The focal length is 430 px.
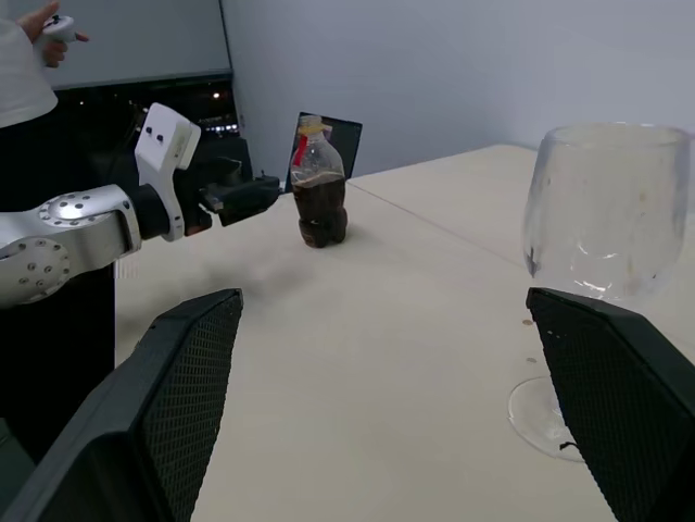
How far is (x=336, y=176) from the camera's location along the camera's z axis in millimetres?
498

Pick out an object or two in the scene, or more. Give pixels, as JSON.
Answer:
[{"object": "person", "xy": [21, 65]}, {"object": "glass bowl", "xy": [609, 206]}]

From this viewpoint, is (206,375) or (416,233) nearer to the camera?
(206,375)

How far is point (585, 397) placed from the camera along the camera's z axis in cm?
8.0

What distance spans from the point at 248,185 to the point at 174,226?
0.256ft

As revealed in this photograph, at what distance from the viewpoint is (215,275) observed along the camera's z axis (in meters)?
0.468

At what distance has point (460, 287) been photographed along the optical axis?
1.378ft

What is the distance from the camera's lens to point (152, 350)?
2.69 inches

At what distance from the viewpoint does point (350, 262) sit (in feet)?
1.582

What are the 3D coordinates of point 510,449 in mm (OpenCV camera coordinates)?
(97, 113, 253)

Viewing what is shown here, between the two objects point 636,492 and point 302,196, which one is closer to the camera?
point 636,492

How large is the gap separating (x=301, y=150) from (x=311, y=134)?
0.070ft

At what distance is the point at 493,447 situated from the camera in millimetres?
256

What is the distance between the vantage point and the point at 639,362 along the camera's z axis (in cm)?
6.6

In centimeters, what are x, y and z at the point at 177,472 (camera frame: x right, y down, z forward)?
(-2.6, 3.3, 6.5)

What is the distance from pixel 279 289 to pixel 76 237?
0.592 feet

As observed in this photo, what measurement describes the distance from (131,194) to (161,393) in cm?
35.6

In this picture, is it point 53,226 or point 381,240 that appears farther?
point 381,240
